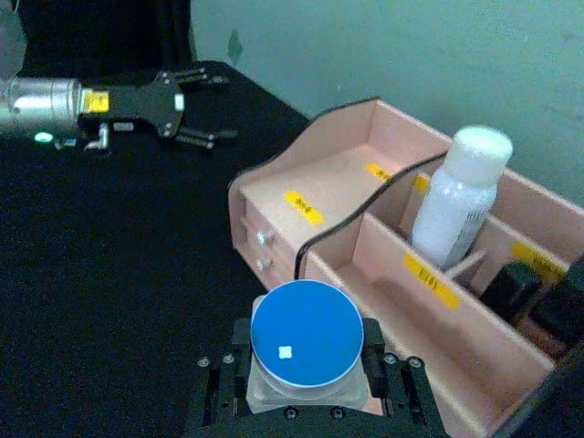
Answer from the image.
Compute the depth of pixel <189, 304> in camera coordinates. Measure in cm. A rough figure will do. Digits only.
35
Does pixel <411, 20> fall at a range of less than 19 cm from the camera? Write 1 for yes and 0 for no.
0
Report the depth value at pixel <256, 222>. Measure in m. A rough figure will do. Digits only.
0.35
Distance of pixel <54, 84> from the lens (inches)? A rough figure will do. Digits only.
13
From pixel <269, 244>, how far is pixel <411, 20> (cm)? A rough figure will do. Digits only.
32
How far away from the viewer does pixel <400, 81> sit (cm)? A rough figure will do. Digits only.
47
